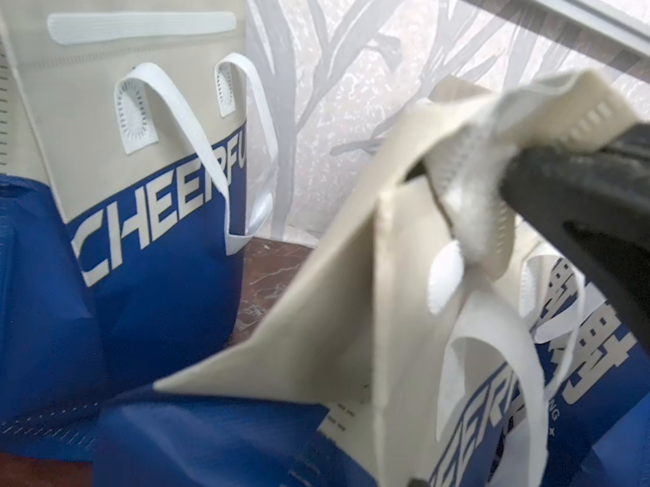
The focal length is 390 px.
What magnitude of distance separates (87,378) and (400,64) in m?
0.486

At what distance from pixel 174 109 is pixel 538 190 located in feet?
0.624

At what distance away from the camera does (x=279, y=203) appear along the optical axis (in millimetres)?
613

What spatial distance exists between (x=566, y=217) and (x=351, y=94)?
521 millimetres

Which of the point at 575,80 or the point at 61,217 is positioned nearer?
the point at 575,80

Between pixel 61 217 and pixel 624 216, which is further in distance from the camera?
pixel 61 217

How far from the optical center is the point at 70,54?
180 millimetres

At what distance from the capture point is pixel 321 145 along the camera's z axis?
0.581m

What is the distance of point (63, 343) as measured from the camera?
22.0 cm

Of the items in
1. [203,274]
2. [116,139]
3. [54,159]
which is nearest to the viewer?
[54,159]

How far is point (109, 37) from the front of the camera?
199 mm

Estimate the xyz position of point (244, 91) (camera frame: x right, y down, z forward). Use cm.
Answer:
(-5.5, -10.4, 31.7)

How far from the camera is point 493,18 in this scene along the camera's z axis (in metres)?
0.518

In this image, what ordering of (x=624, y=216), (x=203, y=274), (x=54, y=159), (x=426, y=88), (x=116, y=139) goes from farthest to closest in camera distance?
(x=426, y=88), (x=203, y=274), (x=116, y=139), (x=54, y=159), (x=624, y=216)

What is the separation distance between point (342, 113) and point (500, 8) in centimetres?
25.0

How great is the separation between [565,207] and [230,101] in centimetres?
27.0

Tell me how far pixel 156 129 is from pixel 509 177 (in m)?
0.207

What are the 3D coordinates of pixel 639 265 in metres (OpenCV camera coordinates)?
(0.065, 0.004, 0.068)

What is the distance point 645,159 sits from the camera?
5.6cm

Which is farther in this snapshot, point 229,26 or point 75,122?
point 229,26

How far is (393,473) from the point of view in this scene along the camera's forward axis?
0.068m

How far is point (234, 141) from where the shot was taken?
1.025ft

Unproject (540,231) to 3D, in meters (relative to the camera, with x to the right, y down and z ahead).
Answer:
(0.046, -0.003, 0.076)
